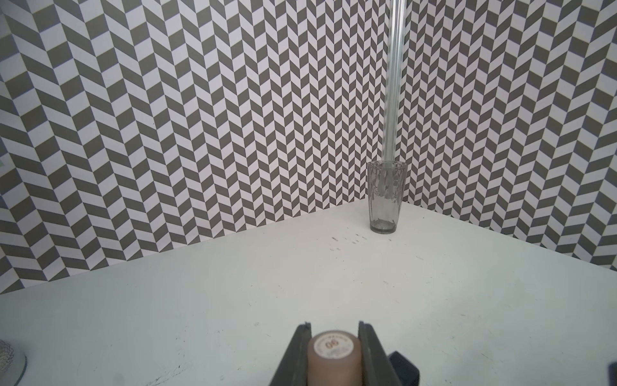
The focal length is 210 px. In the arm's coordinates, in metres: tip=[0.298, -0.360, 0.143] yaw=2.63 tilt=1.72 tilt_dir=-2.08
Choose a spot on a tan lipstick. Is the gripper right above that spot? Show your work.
Tan lipstick: at (335, 357)
Where the gripper would land: below the image
Error right in the image ≈ 0.002 m
Error up in the image ≈ -0.022 m (measured parallel to the ground, though from here the point appears above the landing spot)
Image right, in the arm's axes = (cos(yaw), sin(yaw)) = (cos(2.63), sin(2.63)) = (-0.872, 0.490)
Image up, in the arm's axes = (-sin(yaw), cos(yaw)) = (-0.490, -0.872)
Move = error right · image right + error up · image up = 0.002 · (-0.872, 0.490) + (-0.022) · (-0.490, -0.872) = (0.009, 0.020) m
Goal = tip + move = (0.298, -0.360) + (0.009, 0.020) = (0.307, -0.340) m
Length of the move = √(0.009² + 0.020²) = 0.022 m
Lined up (within 0.02 m)? 0.022 ≥ 0.02, so no
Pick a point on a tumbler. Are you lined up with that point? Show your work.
Tumbler: at (386, 197)
Where the gripper would land: below the image
Error right in the image ≈ 0.119 m
Error up in the image ≈ 0.347 m
Image right, in the arm's axes = (cos(yaw), sin(yaw)) = (cos(2.63), sin(2.63)) = (-0.872, 0.490)
Image up, in the arm's axes = (-sin(yaw), cos(yaw)) = (-0.490, -0.872)
Move = error right · image right + error up · image up = 0.119 · (-0.872, 0.490) + 0.347 · (-0.490, -0.872) = (-0.274, -0.244) m
Goal = tip + move = (0.298, -0.360) + (-0.274, -0.244) = (0.024, -0.604) m
Length of the move = √((-0.274)² + (-0.244)²) = 0.367 m
Lined up (within 0.02 m)? 0.367 ≥ 0.02, so no
